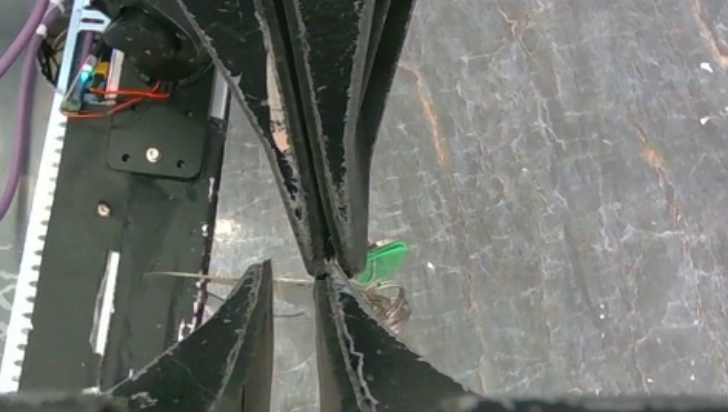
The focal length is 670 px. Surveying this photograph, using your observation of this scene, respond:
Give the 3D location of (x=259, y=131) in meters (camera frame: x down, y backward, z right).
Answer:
(-0.016, -0.139, -0.022)

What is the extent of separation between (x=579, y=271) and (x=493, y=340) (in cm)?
8.5

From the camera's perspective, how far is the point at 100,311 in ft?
1.467

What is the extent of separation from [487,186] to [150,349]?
0.274m

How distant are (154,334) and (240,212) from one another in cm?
10.5

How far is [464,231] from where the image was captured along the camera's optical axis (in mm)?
505

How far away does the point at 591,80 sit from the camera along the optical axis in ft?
1.801

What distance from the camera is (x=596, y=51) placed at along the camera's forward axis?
55.6cm

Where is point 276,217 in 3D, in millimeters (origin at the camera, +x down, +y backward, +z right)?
(9, -484, -65)

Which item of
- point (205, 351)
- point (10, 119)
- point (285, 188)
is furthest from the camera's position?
point (10, 119)

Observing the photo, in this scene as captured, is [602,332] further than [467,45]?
No

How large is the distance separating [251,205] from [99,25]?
0.185 meters

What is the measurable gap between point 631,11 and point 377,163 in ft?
0.835

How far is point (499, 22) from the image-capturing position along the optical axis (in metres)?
0.549

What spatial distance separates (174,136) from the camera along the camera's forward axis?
1.563ft

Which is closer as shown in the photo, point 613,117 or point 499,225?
point 499,225

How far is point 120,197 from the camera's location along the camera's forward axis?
0.466 meters

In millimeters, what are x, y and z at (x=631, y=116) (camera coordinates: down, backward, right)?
(-71, -547, 210)

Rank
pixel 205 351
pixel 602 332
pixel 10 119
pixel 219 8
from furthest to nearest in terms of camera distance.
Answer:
pixel 602 332
pixel 10 119
pixel 219 8
pixel 205 351

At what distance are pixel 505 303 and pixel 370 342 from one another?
0.413m

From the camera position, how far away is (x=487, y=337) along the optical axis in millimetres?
490

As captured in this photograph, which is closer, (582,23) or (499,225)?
(499,225)

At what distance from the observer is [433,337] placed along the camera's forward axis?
1.586ft
